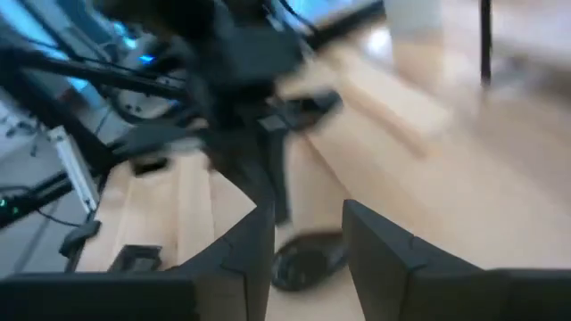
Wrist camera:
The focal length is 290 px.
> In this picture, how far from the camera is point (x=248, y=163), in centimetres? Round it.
roughly 22 cm
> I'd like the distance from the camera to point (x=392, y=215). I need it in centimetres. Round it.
roughly 24 cm
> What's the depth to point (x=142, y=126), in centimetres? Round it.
roughly 19 cm
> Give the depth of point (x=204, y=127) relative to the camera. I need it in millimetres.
roughly 226 mm
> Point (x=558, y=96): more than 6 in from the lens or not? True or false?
true
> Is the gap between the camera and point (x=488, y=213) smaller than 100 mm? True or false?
false
